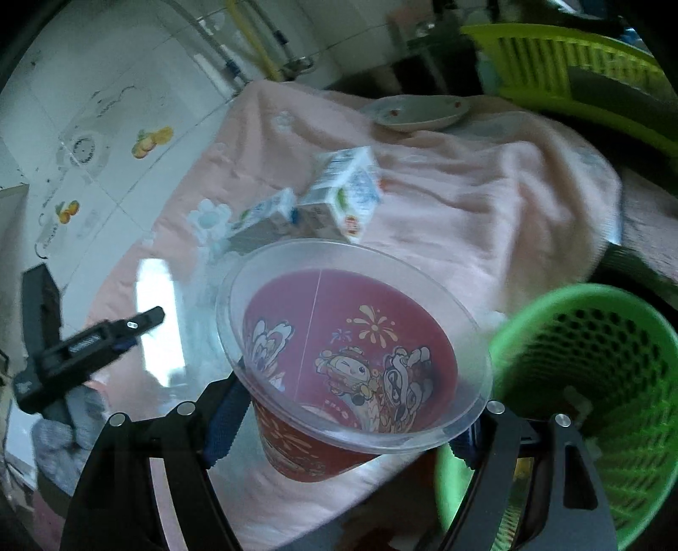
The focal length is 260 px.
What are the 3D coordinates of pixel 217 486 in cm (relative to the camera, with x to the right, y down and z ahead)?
(-11.6, 19.2, 17.8)

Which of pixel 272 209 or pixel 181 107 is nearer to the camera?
pixel 272 209

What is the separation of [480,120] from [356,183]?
0.258 m

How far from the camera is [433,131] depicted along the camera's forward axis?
1.138 ft

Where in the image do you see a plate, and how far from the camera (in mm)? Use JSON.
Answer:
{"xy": [418, 112], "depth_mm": 405}

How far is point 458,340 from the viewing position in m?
0.105

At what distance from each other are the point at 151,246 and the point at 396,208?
48.3 cm

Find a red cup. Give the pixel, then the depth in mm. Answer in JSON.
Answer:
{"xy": [352, 360], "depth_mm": 131}

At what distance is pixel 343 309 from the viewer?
127 millimetres

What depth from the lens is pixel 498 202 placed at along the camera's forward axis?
0.631 feet

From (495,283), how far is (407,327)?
119 millimetres

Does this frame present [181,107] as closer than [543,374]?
No

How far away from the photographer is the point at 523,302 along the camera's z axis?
21.4 centimetres

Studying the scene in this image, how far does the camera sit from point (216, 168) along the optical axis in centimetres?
46.3

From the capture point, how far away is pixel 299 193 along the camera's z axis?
41.8 cm

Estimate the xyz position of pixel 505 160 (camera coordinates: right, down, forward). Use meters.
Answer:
(0.169, -0.130, 0.200)

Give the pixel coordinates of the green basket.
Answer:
[593, 382]

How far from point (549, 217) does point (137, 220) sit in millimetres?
687

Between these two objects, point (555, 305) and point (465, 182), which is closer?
point (555, 305)

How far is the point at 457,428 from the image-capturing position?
0.198 ft
